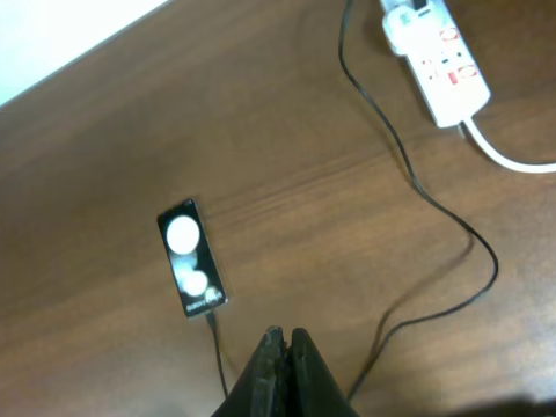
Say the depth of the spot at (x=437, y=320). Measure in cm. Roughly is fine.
43 cm

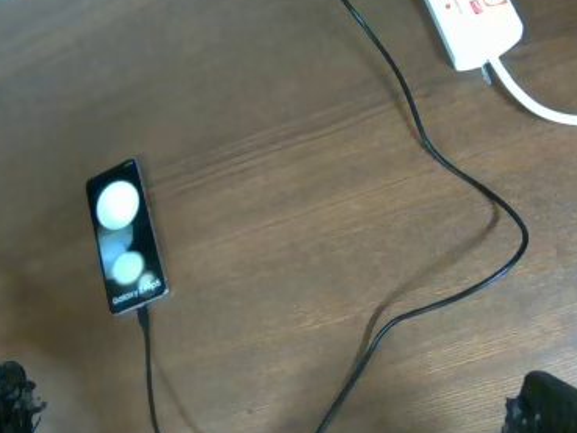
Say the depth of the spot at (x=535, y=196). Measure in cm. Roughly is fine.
44 cm

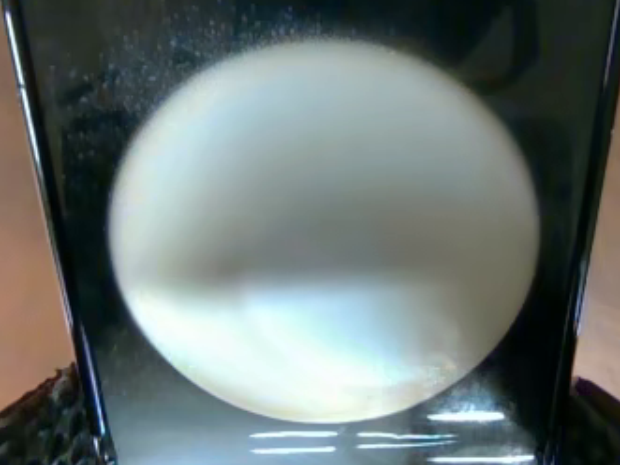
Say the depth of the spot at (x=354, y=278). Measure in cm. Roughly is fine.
9 cm

